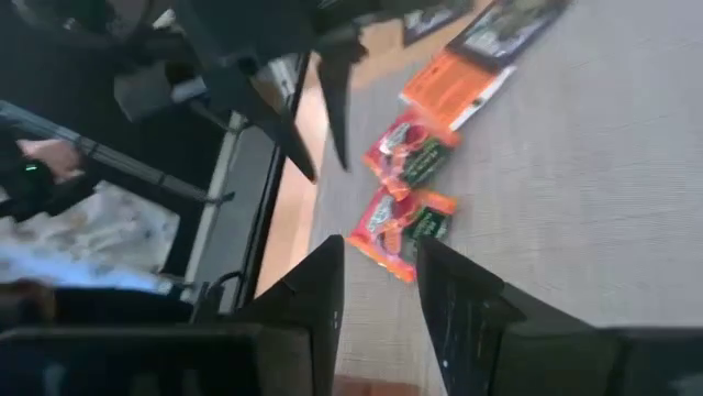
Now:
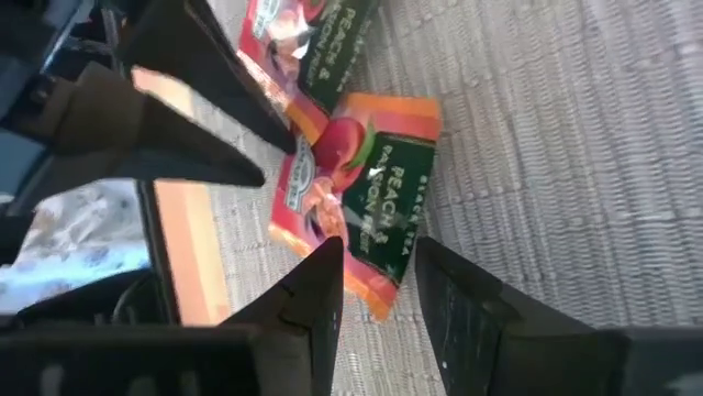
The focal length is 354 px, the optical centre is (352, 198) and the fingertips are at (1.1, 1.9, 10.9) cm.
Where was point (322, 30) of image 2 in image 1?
[419, 155]
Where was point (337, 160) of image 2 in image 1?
[404, 212]
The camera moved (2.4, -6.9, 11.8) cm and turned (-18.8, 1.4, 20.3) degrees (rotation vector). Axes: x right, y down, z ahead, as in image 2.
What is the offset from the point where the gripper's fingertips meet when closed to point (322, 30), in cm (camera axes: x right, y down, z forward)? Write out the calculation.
Match in image 1: (419, 155)
Lens distortion: small
Corrected for the turn = (419, 155) rotated by (18.8, -1.4, -20.3) degrees = (374, 8)
Disparity in x = 374 - 322 = 52 px
Pixels from centre = 374 - 352 = 22 px
Depth = (focal length * move right - pixels from centre * move ahead) / disparity = (354 * 2.4 - 22 * 11.8) / 52 = (849.6 - 259.6) / 52 = 590 / 52 = 11.3 cm
Right of the camera = (x - centre x) * depth / focal length = (322 - 352) * 11.3 / 354 = -1.0 cm
Down from the camera = (y - centre y) * depth / focal length = (30 - 198) * 11.3 / 354 = -5.4 cm
Offset = (right, down, depth) - fingertips = (-1.0, -5.4, 11.3) - (1.1, 1.9, 10.9) = (-2.1, -7.3, 0.4) cm
Is that point where the fingertips would close? no
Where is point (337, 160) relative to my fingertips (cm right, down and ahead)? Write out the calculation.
Match in image 1: (404, 212)
Lens distortion: small
Corrected for the turn = (404, 212) rotated by (18.8, -1.4, -20.3) degrees = (378, 77)
Disparity in y = 77 - 160 = -83 px
Pixels from centre = 77 - 198 = -121 px
Depth = (focal length * move down - pixels from centre * move ahead) / disparity = (354 * (-6.9) - (-121) * 11.8) / (-83) = (-2442.6 - (-1427.8)) / (-83) = -1014.8 / (-83) = 12.2 cm
Right of the camera = (x - centre x) * depth / focal length = (337 - 352) * 12.2 / 354 = -0.5 cm
Down from the camera = (y - centre y) * depth / focal length = (160 - 198) * 12.2 / 354 = -1.3 cm
Offset = (right, down, depth) - fingertips = (-0.5, -1.3, 12.2) - (1.1, 1.9, 10.9) = (-1.6, -3.2, 1.3) cm
Is that point where the fingertips would close? no
